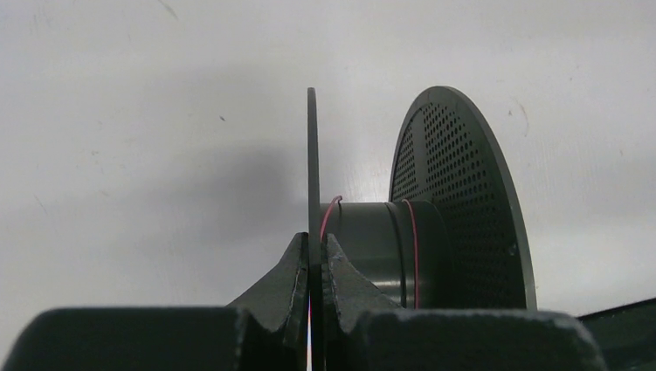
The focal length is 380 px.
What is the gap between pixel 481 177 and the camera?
146mm

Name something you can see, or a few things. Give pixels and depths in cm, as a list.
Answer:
- spool (464, 209): 16.0 cm

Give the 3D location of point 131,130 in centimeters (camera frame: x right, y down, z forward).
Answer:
(-18.7, -5.2, 35.9)

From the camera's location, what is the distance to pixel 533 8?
1.381 feet

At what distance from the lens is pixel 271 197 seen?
0.373m

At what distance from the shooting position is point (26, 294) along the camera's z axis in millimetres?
339

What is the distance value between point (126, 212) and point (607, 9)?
561mm

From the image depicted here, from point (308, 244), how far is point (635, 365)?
0.493m

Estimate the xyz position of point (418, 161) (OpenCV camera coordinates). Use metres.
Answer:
(0.051, -0.014, 0.214)

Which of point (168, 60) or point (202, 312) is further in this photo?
point (168, 60)

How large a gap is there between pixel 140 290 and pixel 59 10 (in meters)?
0.275

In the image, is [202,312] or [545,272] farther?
[545,272]

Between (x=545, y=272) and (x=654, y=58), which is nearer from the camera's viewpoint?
(x=545, y=272)

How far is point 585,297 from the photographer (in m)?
0.414

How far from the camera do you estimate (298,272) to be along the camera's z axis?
3.91 inches

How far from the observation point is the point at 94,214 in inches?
13.79

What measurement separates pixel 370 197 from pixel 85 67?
11.88 inches

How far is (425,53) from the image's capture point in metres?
0.402
